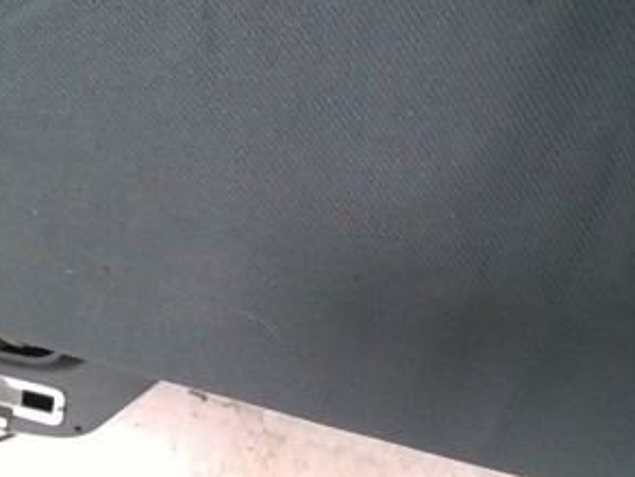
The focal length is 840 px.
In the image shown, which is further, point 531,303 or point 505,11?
point 531,303

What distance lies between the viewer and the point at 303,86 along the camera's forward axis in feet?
0.552

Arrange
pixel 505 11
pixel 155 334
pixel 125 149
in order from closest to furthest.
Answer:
pixel 505 11
pixel 125 149
pixel 155 334

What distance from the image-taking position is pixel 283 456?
1.541 m

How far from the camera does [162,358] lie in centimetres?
20.6

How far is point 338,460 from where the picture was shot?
1.535 meters

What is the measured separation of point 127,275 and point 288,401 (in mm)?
52

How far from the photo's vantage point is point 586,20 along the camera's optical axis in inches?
6.19

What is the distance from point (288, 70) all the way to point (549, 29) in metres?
0.049

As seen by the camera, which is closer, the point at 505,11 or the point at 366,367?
the point at 505,11

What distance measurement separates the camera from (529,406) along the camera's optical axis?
0.206 meters

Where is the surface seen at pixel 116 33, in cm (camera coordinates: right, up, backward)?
(-3.9, 3.9, -16.5)

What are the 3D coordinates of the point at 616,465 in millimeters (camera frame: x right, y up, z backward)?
(78, -59, -213)

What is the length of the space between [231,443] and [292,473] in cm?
13.5

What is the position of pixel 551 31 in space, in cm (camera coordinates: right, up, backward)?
(4.3, 3.8, -15.9)

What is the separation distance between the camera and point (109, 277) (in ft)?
0.640

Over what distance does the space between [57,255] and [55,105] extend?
0.037m

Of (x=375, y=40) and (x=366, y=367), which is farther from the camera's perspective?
(x=366, y=367)

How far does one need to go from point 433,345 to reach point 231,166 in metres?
0.064

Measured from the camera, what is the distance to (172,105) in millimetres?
172

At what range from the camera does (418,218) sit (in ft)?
0.595

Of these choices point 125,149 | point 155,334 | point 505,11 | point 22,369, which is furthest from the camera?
point 22,369

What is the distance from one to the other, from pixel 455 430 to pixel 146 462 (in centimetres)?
146.1
